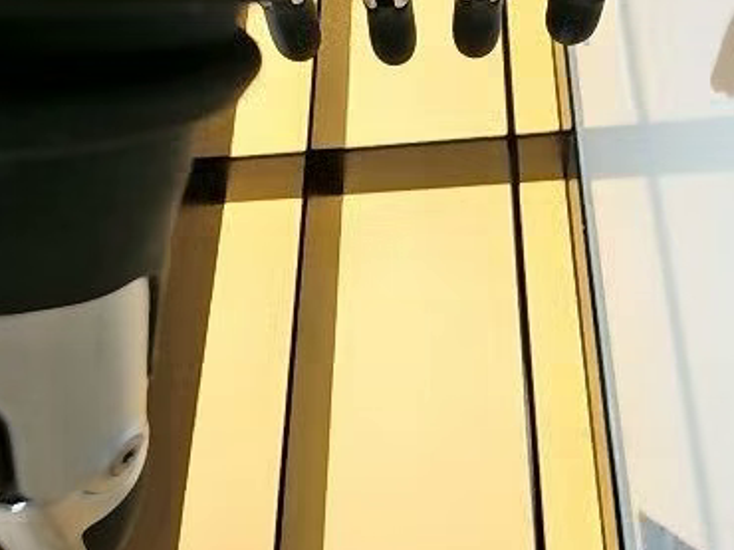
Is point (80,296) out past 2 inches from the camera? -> yes
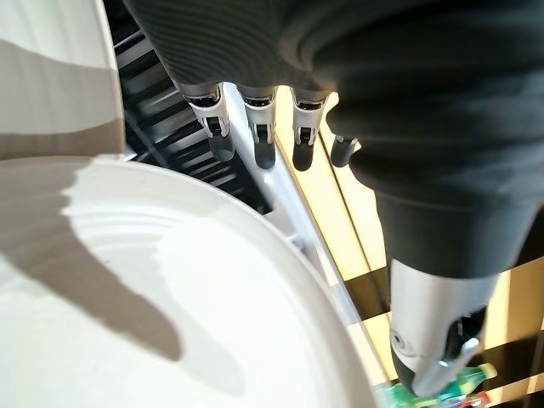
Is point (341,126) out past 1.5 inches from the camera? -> yes
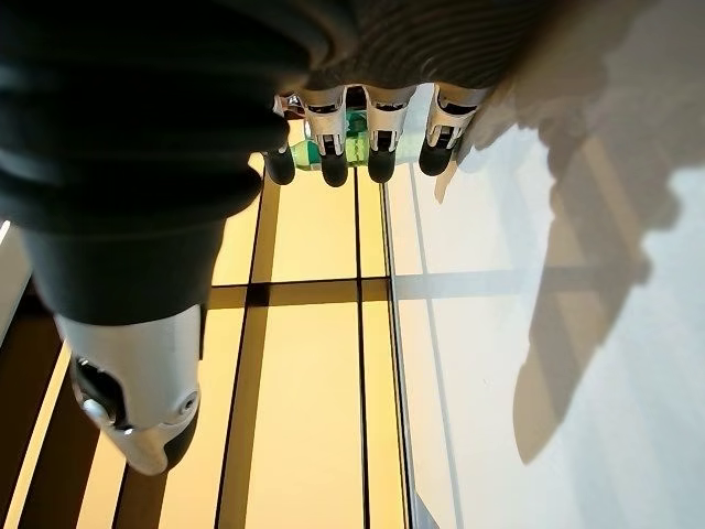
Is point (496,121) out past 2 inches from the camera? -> yes
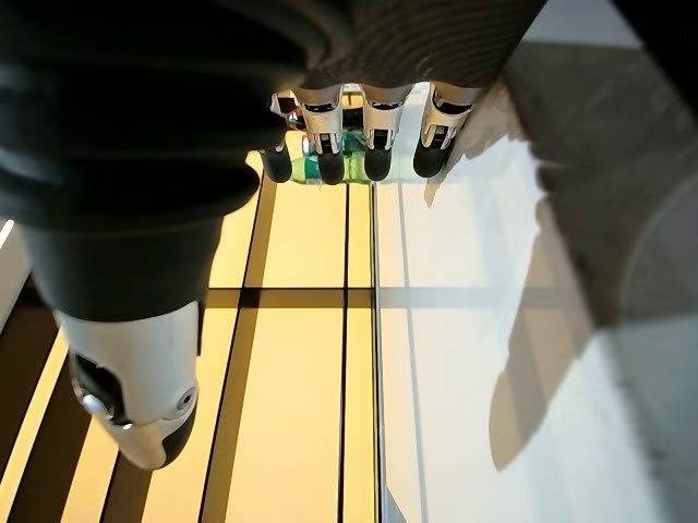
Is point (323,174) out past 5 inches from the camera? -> yes
